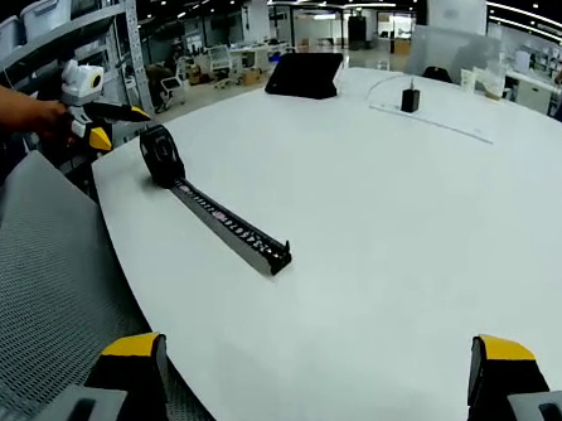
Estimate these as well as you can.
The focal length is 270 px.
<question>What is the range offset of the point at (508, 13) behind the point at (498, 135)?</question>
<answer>~2.388 m</answer>
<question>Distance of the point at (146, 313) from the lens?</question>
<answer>~0.213 m</answer>
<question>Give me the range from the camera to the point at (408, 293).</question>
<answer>~0.193 m</answer>
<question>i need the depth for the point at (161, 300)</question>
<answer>~0.223 m</answer>
